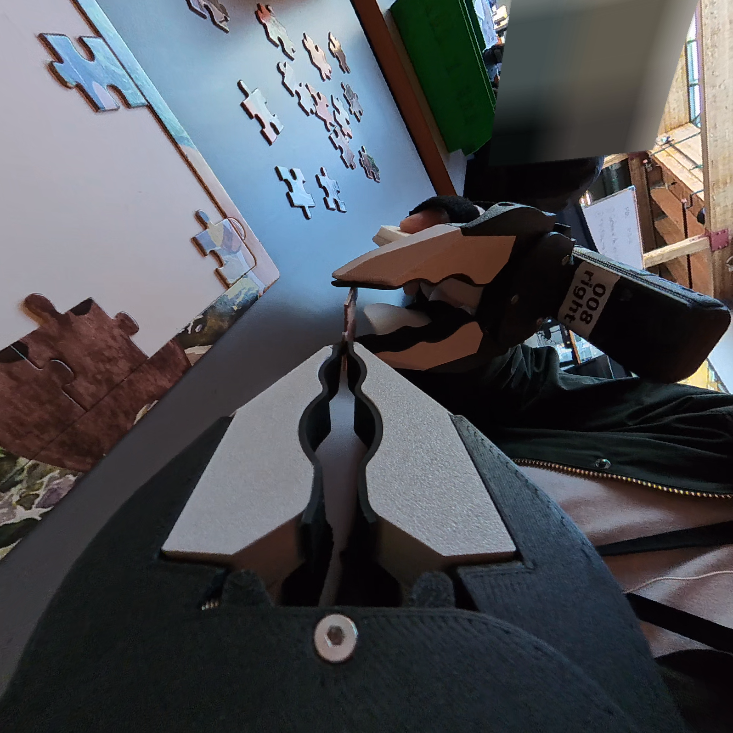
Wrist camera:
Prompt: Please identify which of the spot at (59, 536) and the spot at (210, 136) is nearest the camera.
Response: The spot at (59, 536)

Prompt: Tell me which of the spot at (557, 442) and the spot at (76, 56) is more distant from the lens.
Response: The spot at (557, 442)

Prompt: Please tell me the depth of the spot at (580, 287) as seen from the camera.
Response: 235 mm

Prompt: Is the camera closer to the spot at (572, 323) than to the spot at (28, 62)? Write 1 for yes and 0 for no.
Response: 0

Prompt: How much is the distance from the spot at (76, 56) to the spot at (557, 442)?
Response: 453 mm

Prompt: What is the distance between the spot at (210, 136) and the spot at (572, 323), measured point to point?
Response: 254 mm

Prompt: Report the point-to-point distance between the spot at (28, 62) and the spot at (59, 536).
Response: 187 mm

